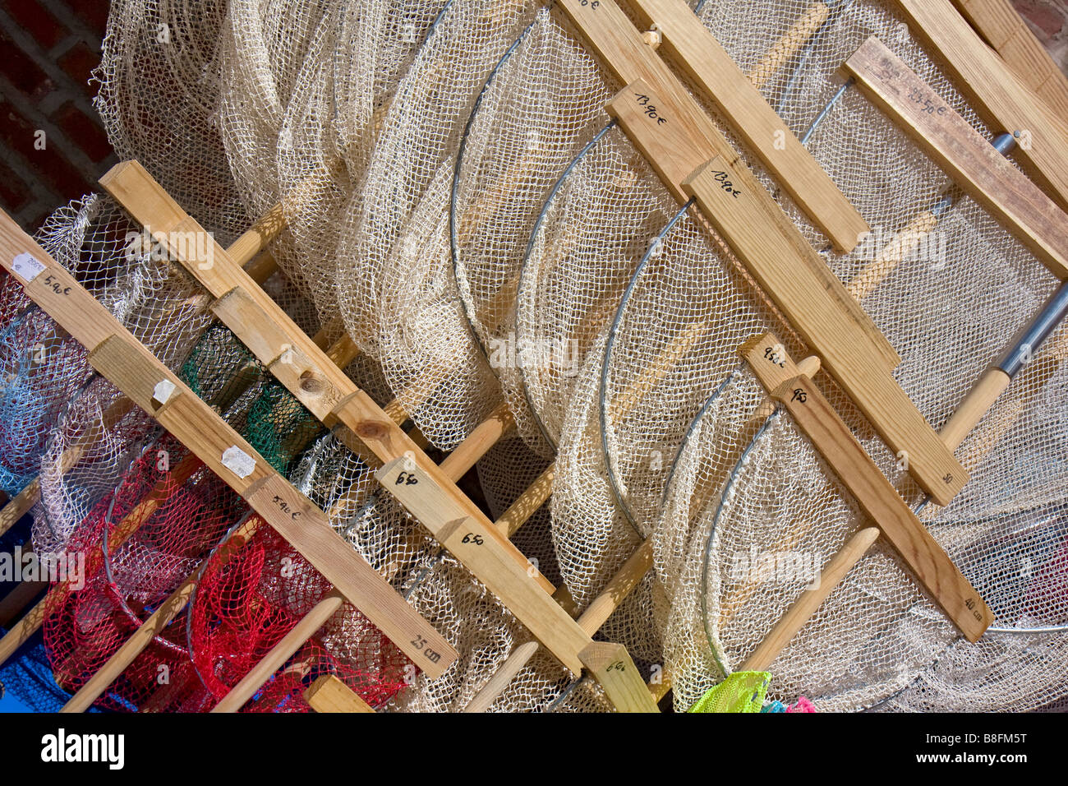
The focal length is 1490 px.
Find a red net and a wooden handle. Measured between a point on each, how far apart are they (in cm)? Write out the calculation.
Red net: pixel (138, 579), depth ~ 165.0 cm
Wooden handle: pixel (280, 654), depth ~ 153.2 cm
Gap in the image plane ~ 18.8 cm
Depth gap = 165.0 - 153.2 = 11.8 cm
Distance = sqrt(gap in the image plane**2 + depth gap**2) = sqrt(18.8**2 + 11.8**2) = 22.2 cm
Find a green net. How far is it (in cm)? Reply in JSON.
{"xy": [736, 694], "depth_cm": 159.3}
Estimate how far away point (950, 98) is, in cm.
181.7
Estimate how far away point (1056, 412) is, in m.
1.826
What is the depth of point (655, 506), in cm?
167.7
